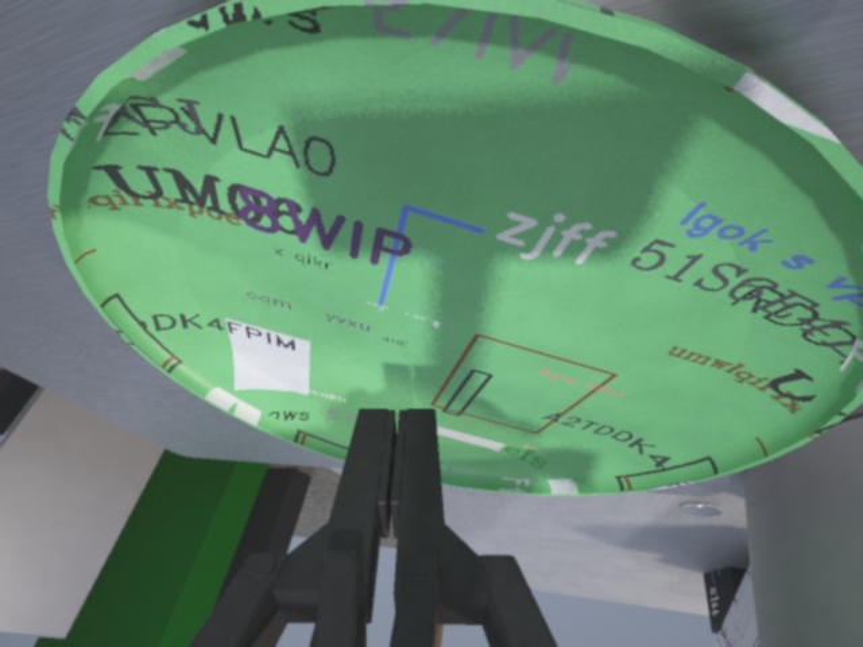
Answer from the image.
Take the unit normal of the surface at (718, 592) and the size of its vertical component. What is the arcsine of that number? about 0 degrees
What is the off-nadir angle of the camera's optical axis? about 56 degrees
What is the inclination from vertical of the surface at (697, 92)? about 56 degrees
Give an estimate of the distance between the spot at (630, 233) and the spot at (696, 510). about 232 millimetres
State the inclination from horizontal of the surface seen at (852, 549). about 85 degrees
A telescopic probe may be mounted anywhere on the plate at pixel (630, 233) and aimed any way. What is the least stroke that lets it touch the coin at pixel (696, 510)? about 90 millimetres
